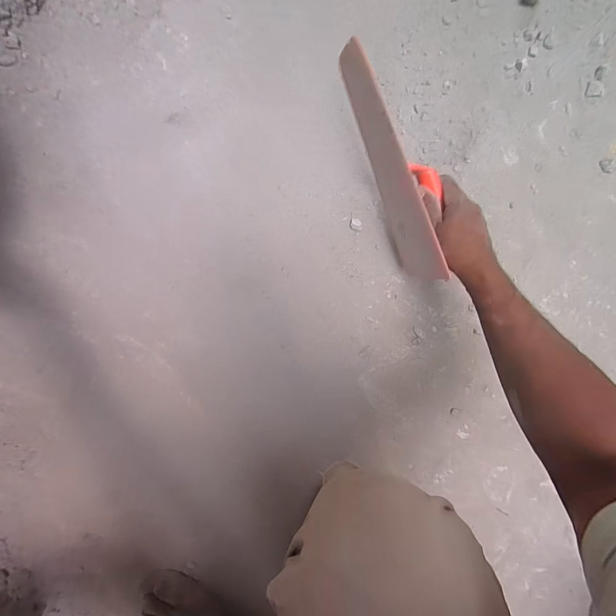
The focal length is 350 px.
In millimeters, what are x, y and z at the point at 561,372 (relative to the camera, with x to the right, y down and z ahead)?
(243, 62, 332)

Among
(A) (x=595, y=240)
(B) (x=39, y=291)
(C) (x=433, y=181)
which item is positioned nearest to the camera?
(C) (x=433, y=181)

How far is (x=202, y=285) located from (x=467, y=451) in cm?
53.7

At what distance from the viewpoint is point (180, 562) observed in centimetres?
56.4

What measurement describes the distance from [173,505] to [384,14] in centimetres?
83.1

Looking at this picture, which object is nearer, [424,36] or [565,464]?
[565,464]

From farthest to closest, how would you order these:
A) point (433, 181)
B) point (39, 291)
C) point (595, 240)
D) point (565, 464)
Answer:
1. point (595, 240)
2. point (39, 291)
3. point (433, 181)
4. point (565, 464)

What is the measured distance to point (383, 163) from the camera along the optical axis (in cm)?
44.8

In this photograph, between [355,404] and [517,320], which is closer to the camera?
[517,320]

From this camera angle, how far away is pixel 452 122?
546mm

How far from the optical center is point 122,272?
0.507m

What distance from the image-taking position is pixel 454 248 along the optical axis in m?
0.413

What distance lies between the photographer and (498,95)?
0.548 metres

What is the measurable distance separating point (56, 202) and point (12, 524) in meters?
0.489

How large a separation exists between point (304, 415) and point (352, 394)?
86 millimetres

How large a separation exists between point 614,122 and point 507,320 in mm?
494

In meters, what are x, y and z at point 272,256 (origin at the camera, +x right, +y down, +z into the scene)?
(-0.055, -0.081, 0.538)

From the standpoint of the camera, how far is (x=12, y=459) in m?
0.520

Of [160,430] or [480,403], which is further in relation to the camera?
[480,403]

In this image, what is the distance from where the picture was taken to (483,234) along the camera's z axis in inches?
16.30

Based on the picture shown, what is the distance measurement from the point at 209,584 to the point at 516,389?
21.86 inches

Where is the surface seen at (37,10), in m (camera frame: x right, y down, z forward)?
(-0.358, -0.394, 0.458)

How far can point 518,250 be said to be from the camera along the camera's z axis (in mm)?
584
